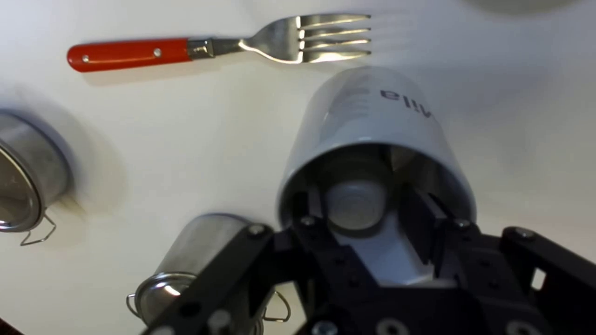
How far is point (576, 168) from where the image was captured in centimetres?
22.1

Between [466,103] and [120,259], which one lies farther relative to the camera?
[120,259]

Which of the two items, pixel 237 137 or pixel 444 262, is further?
pixel 237 137

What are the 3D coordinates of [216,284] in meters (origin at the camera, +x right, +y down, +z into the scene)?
(-0.022, 0.032, 0.093)

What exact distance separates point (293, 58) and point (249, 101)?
4.4 cm

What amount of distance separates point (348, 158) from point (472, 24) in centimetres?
10.3

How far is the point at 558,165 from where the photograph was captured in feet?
0.728

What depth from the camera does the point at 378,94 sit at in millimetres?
167

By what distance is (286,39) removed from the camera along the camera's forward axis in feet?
0.657

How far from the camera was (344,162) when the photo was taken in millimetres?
170

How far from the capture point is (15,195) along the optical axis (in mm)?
254

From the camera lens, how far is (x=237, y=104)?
23.2 centimetres

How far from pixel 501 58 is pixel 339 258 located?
16.6cm

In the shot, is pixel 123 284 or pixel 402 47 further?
pixel 123 284

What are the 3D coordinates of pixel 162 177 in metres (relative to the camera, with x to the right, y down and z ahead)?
(-0.109, 0.007, 0.275)

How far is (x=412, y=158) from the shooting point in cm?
20.0

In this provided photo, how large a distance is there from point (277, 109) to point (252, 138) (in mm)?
30

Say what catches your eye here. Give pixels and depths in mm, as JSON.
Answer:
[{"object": "white mug cup", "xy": [368, 111], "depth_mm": 151}, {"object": "red-handled fork", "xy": [219, 46], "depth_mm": 208}, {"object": "salt cellar", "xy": [356, 204], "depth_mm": 169}]
